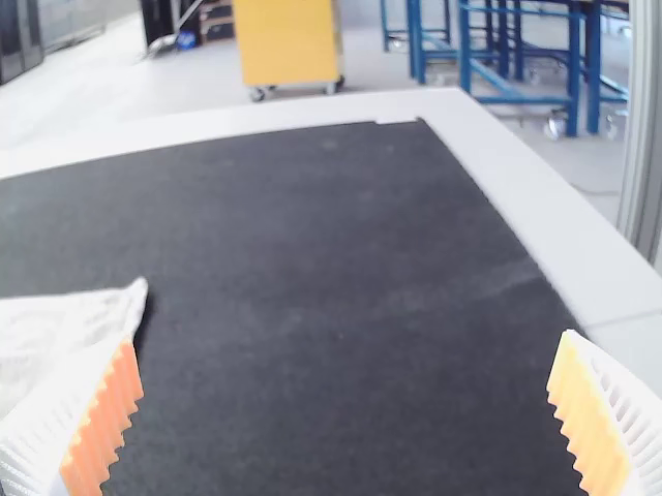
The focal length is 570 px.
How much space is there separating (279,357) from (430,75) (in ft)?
13.291

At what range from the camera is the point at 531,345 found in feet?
1.314

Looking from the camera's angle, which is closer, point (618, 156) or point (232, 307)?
point (232, 307)

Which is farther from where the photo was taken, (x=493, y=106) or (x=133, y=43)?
(x=133, y=43)

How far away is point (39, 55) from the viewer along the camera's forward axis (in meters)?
6.245

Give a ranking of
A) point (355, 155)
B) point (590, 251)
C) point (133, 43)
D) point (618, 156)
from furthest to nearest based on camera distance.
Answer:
point (133, 43)
point (618, 156)
point (355, 155)
point (590, 251)

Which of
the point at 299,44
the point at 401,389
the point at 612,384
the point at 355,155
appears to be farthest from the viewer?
the point at 299,44

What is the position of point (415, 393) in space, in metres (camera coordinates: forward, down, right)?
(0.371, 0.089, 0.051)

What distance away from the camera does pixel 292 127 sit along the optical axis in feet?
2.956

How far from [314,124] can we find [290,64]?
300.2cm

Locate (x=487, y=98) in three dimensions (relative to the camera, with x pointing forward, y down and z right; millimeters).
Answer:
(2995, -909, 835)

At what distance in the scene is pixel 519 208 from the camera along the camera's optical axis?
1.966 feet

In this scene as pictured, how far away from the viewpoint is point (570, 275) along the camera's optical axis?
1.567ft

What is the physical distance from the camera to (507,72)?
3863 millimetres

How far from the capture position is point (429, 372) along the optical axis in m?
0.387

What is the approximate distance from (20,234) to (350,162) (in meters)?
0.458

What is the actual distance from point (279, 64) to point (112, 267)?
11.186ft

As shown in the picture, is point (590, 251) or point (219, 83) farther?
point (219, 83)

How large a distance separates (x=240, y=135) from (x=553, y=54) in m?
3.585

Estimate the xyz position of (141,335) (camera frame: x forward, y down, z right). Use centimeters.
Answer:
(44.7, 6.3, -16.4)

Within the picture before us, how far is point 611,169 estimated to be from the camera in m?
2.487

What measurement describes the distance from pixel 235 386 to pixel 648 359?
310mm

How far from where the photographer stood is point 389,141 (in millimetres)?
807
